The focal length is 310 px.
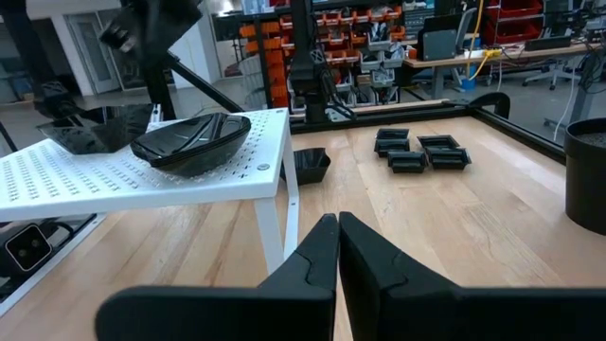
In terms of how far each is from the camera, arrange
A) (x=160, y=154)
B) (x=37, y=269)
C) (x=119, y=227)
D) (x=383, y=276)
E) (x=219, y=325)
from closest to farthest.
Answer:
(x=219, y=325) < (x=383, y=276) < (x=160, y=154) < (x=37, y=269) < (x=119, y=227)

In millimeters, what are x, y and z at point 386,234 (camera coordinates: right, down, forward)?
(98, 73, 361)

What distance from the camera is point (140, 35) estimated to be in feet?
1.082

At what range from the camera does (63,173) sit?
0.895ft

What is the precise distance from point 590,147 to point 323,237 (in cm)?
34.3

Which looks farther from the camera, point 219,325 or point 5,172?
point 5,172

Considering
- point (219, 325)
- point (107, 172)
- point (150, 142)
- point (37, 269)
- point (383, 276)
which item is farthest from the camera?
point (37, 269)

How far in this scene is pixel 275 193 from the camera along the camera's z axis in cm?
21.9

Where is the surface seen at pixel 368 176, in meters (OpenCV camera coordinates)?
(0.107, 0.007, 0.504)

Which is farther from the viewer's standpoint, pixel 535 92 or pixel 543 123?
pixel 535 92

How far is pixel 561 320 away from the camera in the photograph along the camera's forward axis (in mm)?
34

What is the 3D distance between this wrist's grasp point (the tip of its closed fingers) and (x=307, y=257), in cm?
3.9

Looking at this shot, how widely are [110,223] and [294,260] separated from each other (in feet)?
1.616

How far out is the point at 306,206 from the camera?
43.9 centimetres

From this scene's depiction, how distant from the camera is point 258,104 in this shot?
2.923m

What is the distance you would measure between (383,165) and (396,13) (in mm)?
2008

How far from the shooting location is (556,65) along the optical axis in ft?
12.024

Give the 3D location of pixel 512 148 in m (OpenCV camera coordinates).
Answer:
(0.368, -0.043, 0.536)

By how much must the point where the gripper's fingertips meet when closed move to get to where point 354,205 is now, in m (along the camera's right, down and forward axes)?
(0.061, 0.027, 0.320)

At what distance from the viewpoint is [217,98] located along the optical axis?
0.720 m

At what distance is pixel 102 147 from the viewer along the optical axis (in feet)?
1.037

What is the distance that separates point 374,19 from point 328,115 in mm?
1685

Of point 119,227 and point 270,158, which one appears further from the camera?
point 119,227

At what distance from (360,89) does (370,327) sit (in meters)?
2.421

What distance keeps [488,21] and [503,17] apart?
15.5cm

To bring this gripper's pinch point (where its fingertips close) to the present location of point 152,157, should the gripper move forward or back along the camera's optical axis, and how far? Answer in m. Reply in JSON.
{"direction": "forward", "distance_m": 0.091}

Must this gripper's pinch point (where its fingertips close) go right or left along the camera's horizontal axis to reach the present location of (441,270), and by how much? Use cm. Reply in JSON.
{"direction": "right", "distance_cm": 12.5}
